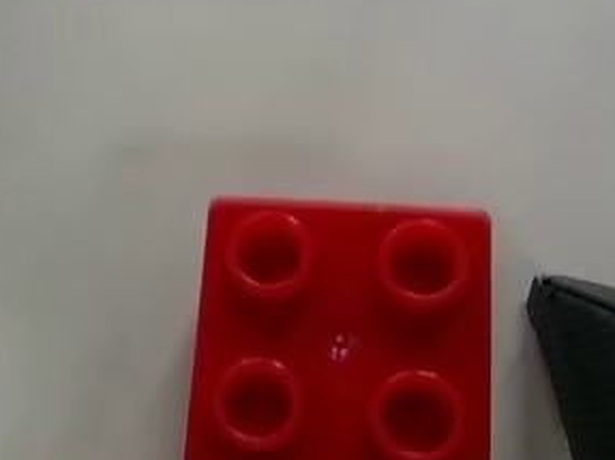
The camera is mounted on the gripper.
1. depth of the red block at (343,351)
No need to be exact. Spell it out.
Ninety-three millimetres
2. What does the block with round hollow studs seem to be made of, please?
Plastic
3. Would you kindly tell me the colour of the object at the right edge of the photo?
Black
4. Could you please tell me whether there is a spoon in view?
No, there isn't.
